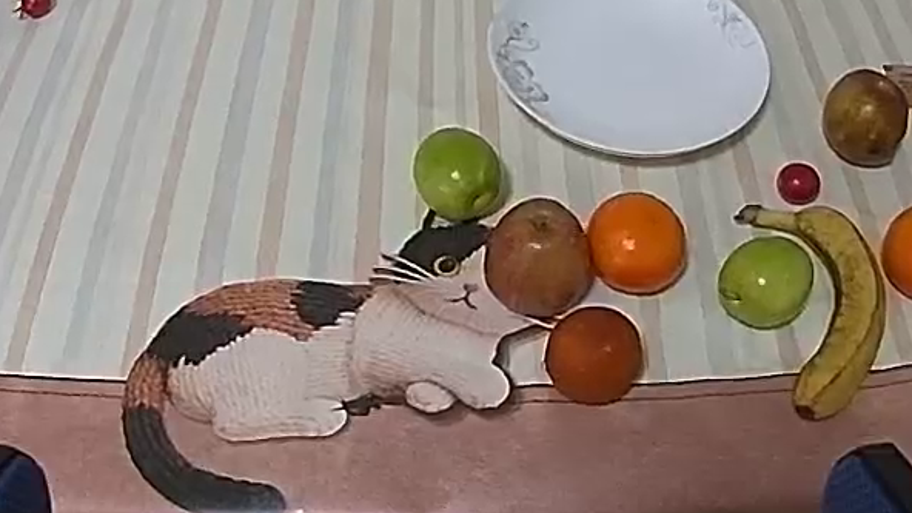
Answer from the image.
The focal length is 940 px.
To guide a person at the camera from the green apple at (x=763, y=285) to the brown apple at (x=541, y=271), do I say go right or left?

left

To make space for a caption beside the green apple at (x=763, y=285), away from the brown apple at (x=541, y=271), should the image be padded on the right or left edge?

right

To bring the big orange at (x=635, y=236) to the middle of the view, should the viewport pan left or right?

right

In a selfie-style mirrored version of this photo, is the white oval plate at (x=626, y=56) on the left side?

yes

